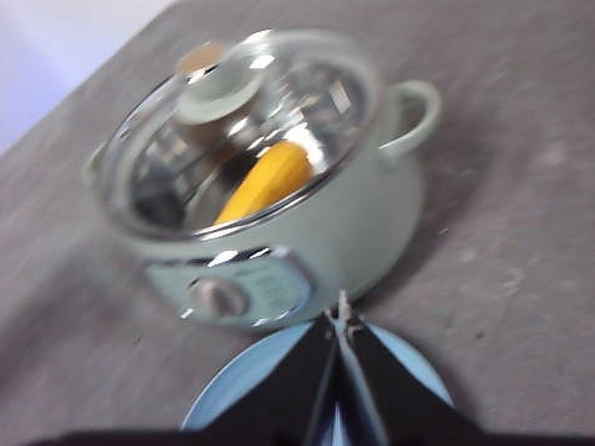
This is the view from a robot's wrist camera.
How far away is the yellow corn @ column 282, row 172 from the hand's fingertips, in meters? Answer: 0.340 meters
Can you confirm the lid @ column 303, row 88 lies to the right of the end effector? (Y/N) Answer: N
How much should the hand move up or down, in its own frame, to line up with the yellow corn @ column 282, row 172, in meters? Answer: 0.061 meters down
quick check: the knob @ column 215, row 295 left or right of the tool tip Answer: left
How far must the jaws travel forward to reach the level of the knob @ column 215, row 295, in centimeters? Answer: 22.1 centimeters
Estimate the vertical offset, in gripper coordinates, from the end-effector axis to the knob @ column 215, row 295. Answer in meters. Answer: 0.116 meters down
